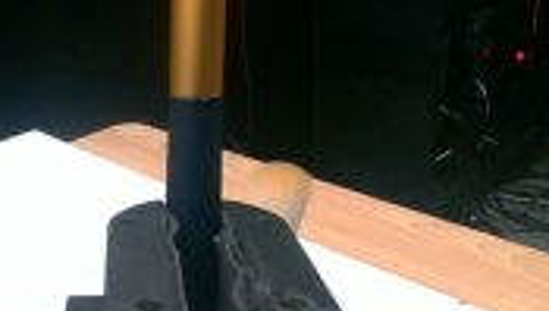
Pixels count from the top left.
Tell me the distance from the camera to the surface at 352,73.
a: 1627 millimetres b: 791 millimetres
a
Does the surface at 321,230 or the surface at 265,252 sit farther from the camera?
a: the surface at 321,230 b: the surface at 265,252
a
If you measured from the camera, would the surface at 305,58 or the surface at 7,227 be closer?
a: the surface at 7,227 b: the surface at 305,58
a
